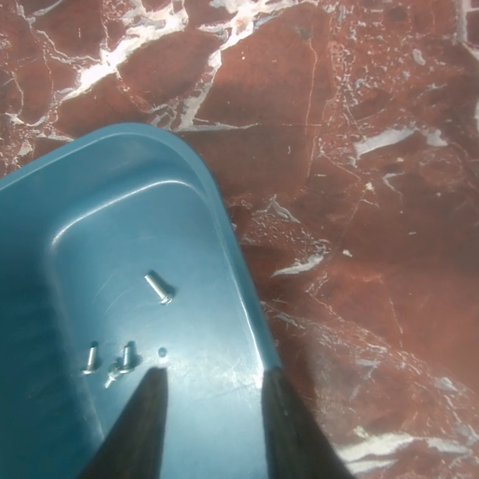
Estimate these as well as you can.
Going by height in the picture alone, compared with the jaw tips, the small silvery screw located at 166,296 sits higher.
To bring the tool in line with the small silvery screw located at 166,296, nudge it left.
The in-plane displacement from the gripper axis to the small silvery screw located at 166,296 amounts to 0.033 meters left and 0.047 meters down.
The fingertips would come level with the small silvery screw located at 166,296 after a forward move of 0.093 meters.
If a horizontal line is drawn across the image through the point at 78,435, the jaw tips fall above it.
